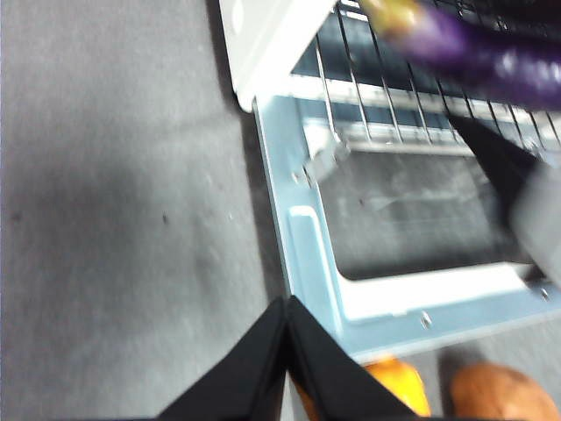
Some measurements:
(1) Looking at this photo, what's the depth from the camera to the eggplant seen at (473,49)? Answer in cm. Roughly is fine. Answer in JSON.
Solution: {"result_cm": 23}
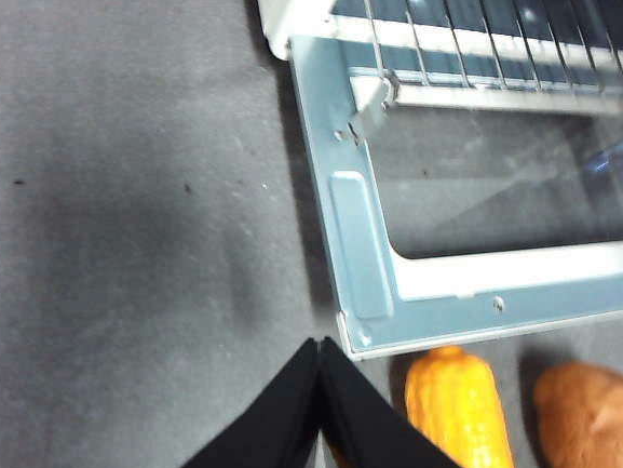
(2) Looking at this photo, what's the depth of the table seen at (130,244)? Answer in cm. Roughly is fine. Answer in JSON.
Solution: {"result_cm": 24}
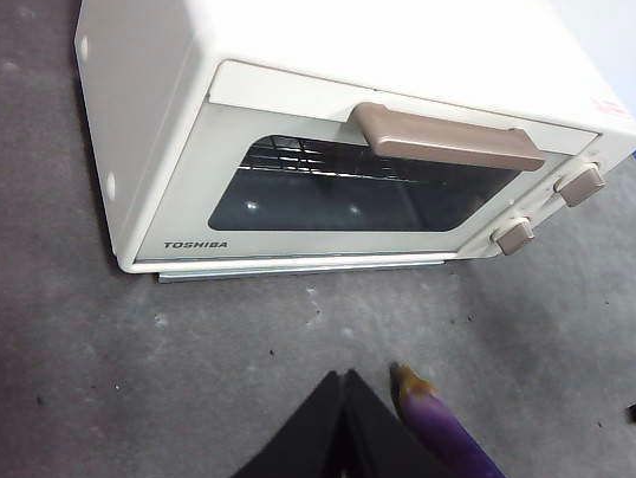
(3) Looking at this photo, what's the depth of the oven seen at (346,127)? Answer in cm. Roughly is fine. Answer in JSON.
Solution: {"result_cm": 29}
